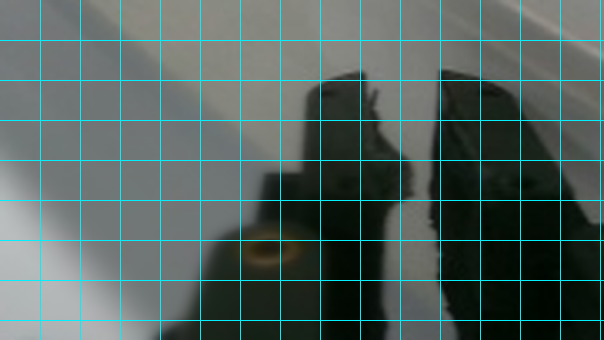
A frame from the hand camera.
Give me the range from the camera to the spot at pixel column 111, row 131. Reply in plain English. Looking through the camera, the spot at pixel column 111, row 131 is about 185 mm away.
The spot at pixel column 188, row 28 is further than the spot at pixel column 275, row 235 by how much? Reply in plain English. Relative to the camera, the spot at pixel column 188, row 28 is deeper than the spot at pixel column 275, row 235 by 104 mm.
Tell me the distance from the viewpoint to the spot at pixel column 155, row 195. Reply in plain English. The camera is separated from the spot at pixel column 155, row 195 by 174 mm.
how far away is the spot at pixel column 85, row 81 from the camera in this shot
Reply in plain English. The spot at pixel column 85, row 81 is at a depth of 194 mm.
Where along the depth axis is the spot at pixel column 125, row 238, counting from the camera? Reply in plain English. The distance between the lens and the spot at pixel column 125, row 238 is 170 mm.
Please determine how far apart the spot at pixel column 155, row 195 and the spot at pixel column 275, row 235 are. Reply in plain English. As the crow flies, the spot at pixel column 155, row 195 to the spot at pixel column 275, row 235 is 107 mm.
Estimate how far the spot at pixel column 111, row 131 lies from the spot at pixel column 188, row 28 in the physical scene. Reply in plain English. Straight-line distance, the spot at pixel column 188, row 28 to the spot at pixel column 111, row 131: 33 mm.
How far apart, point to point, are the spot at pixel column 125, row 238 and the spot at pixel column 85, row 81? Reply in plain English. The spot at pixel column 125, row 238 and the spot at pixel column 85, row 81 sit about 49 mm from each other.
